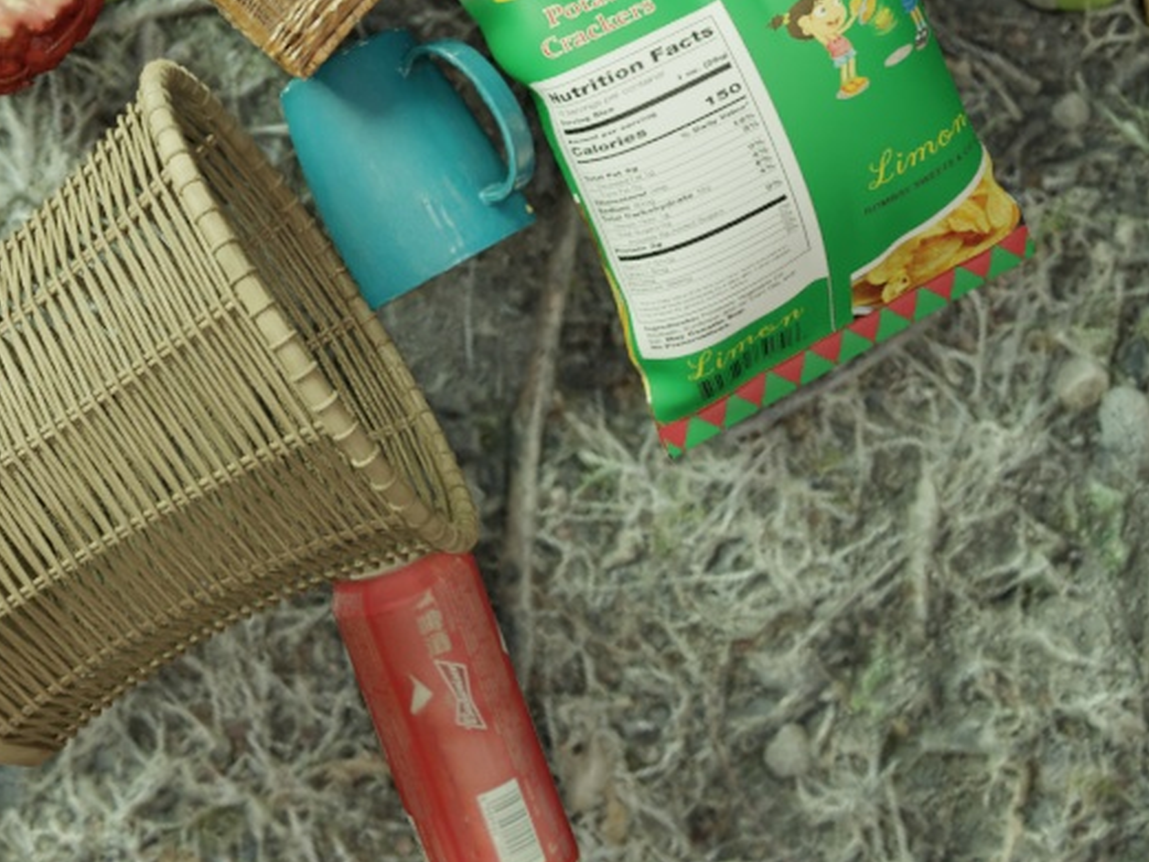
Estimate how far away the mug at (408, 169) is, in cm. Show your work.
Endpoints: (354, 44), (473, 257)
True size ≈ 10.4 cm
Apparent size = √((473 − 354)² + (257 − 44)²) = 244 px
Focal length ≈ 2020 px
Depth = focal length × true size / apparent size = 2020 × 10.4 / 244 = 86.1 cm
